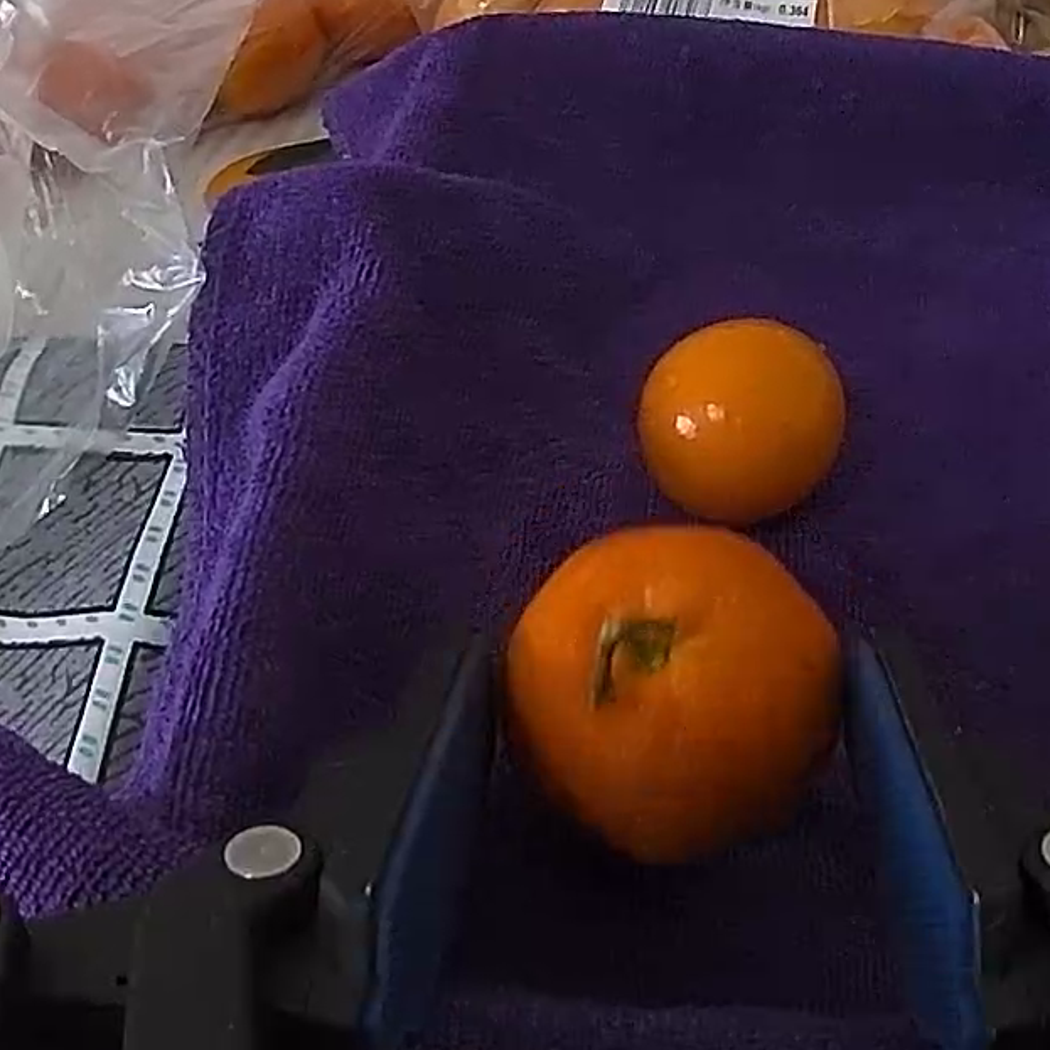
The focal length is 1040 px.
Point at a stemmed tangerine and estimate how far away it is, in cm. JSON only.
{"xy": [671, 690], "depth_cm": 10.2}
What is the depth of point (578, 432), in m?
0.171
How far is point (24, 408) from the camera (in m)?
0.171
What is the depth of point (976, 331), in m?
0.203
